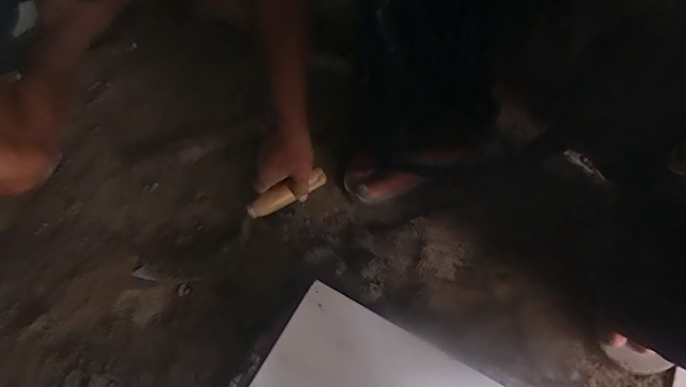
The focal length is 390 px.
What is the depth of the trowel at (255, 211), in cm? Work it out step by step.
Endpoints: (137, 276), (324, 171)
True size ≈ 30.9 cm
Apparent size = sqrt((324 - 137)^2 + (276 - 171)^2) = 214 px
Distance from the camera = focal length * true size / apparent size = 390 * 30.9 / 214 = 56.3 cm
